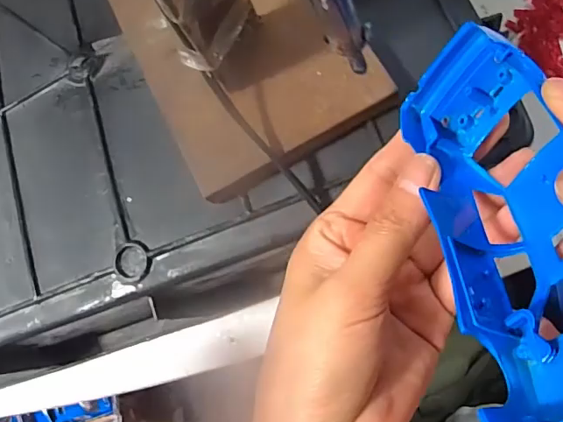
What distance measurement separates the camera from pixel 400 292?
18.2cm

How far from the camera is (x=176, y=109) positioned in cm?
25.1

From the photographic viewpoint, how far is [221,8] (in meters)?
0.21

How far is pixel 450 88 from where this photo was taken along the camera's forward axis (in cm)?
18.7

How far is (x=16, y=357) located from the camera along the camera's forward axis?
12.21 inches

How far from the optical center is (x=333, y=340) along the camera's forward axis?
0.17 meters

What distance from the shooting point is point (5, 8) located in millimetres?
309

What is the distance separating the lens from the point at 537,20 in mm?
317

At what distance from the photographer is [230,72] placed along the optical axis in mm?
245
